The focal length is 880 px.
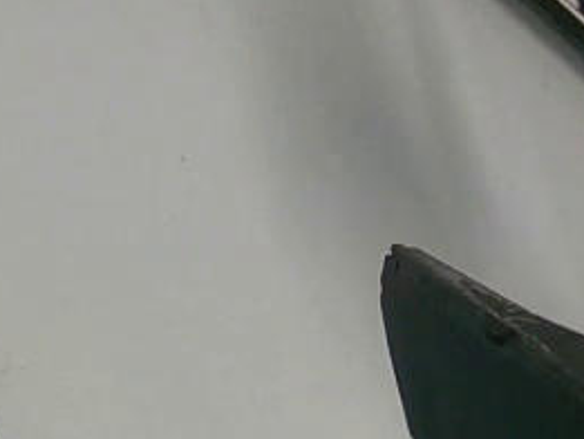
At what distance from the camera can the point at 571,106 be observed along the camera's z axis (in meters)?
0.658

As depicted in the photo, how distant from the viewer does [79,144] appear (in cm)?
39.0

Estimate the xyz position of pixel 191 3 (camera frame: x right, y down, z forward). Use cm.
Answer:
(-5.2, -11.3, 44.9)

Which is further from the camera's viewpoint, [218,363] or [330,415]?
[330,415]

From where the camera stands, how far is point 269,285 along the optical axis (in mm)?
447

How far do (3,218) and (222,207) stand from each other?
117 millimetres

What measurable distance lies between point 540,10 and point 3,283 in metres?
0.431

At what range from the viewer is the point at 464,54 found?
0.588m

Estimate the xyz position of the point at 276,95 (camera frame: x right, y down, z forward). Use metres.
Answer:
(-0.009, -0.067, 0.475)

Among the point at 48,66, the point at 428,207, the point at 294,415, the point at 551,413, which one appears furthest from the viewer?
the point at 428,207

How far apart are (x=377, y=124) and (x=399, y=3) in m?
0.089

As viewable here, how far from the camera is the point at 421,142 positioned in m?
0.543

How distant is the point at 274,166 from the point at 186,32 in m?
0.084

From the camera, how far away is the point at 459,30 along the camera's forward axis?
0.591 metres

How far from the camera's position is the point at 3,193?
36.1 cm

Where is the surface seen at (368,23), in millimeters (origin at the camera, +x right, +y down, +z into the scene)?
(44, -118, 535)

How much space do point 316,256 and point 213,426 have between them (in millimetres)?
109

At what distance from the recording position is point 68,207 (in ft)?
1.247

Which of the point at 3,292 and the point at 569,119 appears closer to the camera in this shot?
the point at 3,292

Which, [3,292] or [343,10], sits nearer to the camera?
[3,292]

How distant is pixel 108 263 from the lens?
1.273ft

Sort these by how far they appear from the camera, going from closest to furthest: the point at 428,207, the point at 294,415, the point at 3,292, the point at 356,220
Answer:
the point at 3,292
the point at 294,415
the point at 356,220
the point at 428,207

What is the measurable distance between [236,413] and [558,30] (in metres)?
0.376
